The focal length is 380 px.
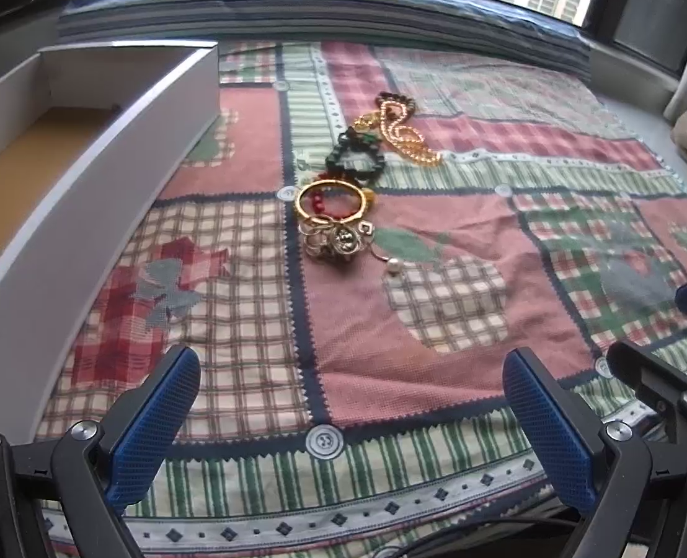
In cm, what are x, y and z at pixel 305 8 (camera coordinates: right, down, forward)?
(-7.3, -49.5, 57.4)

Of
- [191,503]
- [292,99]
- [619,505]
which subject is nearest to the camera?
[619,505]

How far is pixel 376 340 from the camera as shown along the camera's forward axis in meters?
0.28

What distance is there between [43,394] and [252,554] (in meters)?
0.18

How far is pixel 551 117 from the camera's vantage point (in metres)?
0.57

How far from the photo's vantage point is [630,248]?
0.39m

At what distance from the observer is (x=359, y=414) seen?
0.791 feet

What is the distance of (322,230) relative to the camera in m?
0.33

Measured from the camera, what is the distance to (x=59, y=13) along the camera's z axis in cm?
46.5

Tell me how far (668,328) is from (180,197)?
54.5 centimetres

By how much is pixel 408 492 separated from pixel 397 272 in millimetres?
180

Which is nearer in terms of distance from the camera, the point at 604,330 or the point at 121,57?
the point at 604,330

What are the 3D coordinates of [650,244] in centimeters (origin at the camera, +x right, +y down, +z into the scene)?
(41.5, -3.5, 39.5)

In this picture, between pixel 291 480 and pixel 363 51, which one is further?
pixel 363 51

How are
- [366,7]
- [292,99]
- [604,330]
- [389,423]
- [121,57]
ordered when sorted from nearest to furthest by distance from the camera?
[389,423], [604,330], [121,57], [292,99], [366,7]

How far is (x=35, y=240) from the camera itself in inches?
7.15

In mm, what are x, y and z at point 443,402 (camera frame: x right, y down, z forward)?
(69, 87, 252)

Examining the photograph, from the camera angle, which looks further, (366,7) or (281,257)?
(366,7)

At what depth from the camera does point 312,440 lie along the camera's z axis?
225 millimetres

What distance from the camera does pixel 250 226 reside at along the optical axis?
336mm

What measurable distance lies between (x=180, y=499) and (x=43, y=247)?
0.18 m

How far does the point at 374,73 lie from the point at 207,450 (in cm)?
57.6

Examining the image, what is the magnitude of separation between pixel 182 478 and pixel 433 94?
58.9 centimetres
